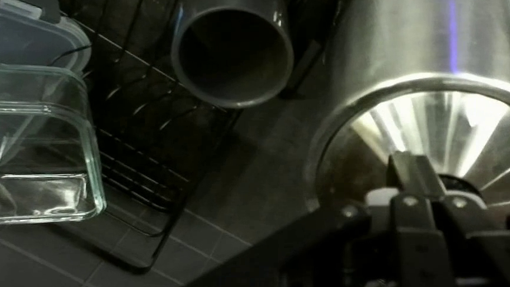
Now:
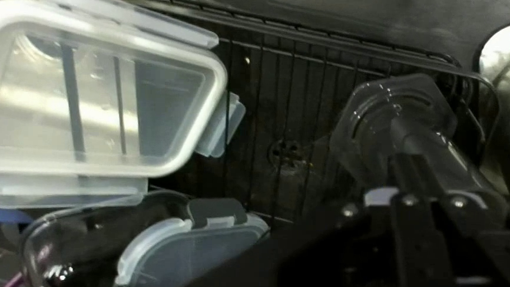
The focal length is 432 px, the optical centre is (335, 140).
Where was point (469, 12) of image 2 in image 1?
out of view
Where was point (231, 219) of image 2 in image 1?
[37, 11]
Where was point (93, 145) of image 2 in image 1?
out of view
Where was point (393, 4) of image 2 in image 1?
out of view
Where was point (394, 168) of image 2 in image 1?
on the gripper
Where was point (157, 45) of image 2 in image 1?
out of view
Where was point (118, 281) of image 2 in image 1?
out of view
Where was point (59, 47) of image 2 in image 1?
out of view
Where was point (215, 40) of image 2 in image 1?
out of view
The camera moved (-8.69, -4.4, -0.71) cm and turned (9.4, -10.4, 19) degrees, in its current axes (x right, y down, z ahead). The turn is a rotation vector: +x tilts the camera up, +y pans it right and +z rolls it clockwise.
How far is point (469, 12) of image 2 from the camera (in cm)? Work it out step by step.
Match in image 1: out of view, so can't triangulate
Depth ≈ 36.4 cm
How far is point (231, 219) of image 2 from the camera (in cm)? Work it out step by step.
Match in image 1: (37, 11)
Lens distortion: small
Corrected for the turn = (37, 11) rotated by (-9.4, 10.4, -19) degrees = (132, 172)
Disparity in x = 132 − 231 = -99 px
Pixels from centre = 132 − 335 = -203 px
Depth = (focal length × move right − pixels from centre × move ahead) / disparity = (432 × (-8.69) − (-203) × (-0.71)) / (-99) = (-3754.08 − 144.13) / (-99) = -3898.21 / (-99) = 39.4 cm
